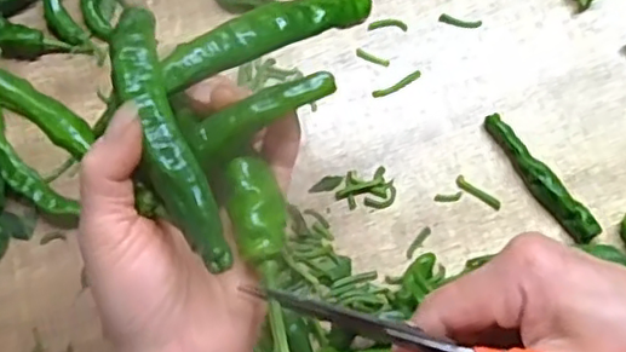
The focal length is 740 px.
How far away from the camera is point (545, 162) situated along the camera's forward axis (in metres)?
0.55

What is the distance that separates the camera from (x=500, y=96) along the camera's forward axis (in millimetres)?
570

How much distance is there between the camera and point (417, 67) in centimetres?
57.1

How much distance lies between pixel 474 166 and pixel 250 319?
0.29 m

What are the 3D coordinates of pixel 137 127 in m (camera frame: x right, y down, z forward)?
(-0.070, -0.019, 0.289)

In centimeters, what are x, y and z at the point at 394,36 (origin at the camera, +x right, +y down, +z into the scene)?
(6.3, -11.0, 57.8)

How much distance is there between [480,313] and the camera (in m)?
0.31

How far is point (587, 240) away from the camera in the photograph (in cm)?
53.5

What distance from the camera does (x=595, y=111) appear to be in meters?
0.57

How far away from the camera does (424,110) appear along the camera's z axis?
56.6cm

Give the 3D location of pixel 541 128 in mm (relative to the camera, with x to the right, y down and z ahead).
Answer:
(169, -37, 562)

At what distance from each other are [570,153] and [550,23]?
10.5 centimetres

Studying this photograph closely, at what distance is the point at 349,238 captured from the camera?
544 mm

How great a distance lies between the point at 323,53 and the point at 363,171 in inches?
3.88

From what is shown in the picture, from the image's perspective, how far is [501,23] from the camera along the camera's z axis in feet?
1.91
